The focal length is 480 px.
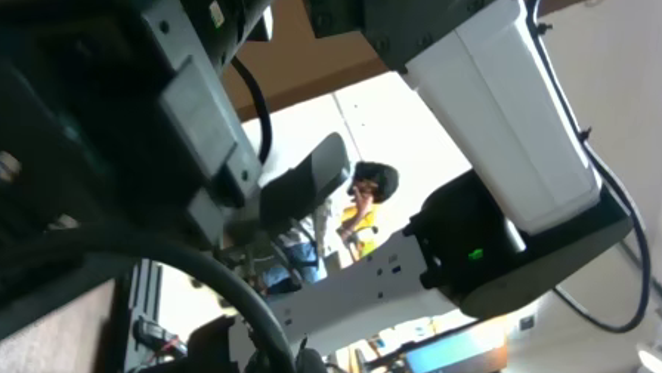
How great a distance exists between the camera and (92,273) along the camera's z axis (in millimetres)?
116

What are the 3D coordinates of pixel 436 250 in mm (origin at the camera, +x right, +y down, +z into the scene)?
(79, 49, 368)

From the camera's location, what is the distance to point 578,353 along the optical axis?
179.09 inches

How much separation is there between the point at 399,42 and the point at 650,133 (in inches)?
133.84

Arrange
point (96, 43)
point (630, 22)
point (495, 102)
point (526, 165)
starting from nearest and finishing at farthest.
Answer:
1. point (96, 43)
2. point (495, 102)
3. point (526, 165)
4. point (630, 22)

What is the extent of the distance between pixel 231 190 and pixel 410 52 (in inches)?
4.17

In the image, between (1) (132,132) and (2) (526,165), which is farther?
(2) (526,165)

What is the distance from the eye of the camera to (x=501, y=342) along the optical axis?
183.1 cm

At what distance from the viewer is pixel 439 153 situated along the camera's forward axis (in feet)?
10.400

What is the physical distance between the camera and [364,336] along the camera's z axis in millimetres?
402

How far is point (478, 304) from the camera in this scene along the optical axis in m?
0.351

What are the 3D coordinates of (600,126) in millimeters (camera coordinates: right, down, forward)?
(1582, -350, 2953)

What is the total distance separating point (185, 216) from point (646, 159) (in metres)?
3.611

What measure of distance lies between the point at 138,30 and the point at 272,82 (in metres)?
0.799

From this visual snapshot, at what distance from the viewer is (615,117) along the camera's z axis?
2926 millimetres

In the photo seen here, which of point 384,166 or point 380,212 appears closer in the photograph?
point 384,166

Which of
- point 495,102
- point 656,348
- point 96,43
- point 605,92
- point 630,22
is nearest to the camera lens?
point 96,43

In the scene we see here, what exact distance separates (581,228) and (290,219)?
2.329m

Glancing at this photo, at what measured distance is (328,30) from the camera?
0.575 feet

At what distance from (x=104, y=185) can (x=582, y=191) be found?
0.936 ft

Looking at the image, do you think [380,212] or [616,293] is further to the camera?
[616,293]

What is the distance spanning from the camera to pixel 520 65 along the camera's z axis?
226 millimetres

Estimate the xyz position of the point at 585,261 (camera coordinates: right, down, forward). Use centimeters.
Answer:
(16.7, 5.0, 32.7)
